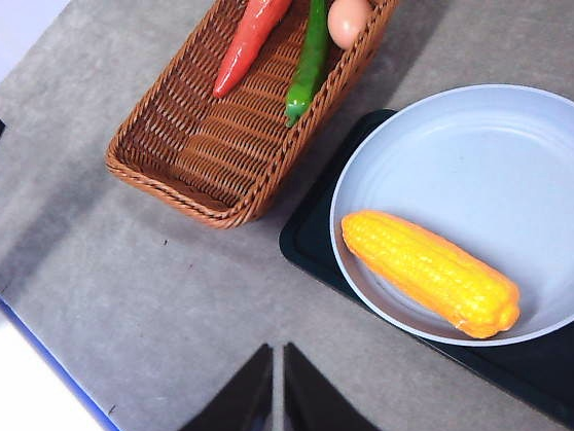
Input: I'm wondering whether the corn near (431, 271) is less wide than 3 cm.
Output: no
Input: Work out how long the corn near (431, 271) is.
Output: 13.1 cm
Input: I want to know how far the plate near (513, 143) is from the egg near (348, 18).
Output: 18.3 cm
